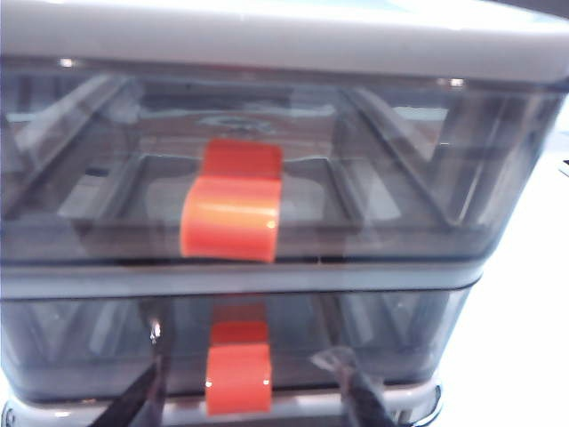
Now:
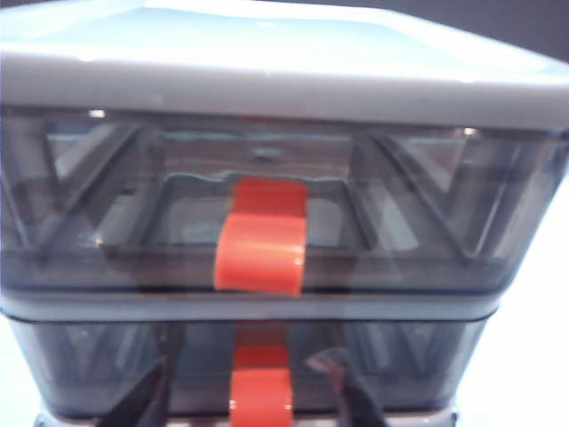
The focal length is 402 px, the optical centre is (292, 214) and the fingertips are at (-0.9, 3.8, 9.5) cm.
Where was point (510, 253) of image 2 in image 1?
[495, 218]
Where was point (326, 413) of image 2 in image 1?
[308, 389]
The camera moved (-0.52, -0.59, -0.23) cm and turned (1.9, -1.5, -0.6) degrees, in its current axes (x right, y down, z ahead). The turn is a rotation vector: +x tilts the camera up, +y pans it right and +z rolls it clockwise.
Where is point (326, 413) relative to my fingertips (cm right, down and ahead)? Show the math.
In image 1: (308, 389)
Lens distortion: small
With the camera's turn undone = (308, 389) rotated by (-1.9, 1.5, 0.6) degrees = (317, 406)
Shift in x = 317 - 326 = -9 px, too small to triangulate
Depth by eye ≈ 12.0 cm
Right of the camera = (x - centre x) · depth / focal length = (326 - 292) · 12.0 / 402 = 1.0 cm
Down from the camera = (y - centre y) · depth / focal length = (413 - 214) · 12.0 / 402 = 5.9 cm
Offset = (right, down, depth) - fingertips = (1.0, 5.9, 12.0) - (-0.9, 3.8, 9.5) = (1.9, 2.1, 2.5) cm
Is that point where the fingertips would close? no
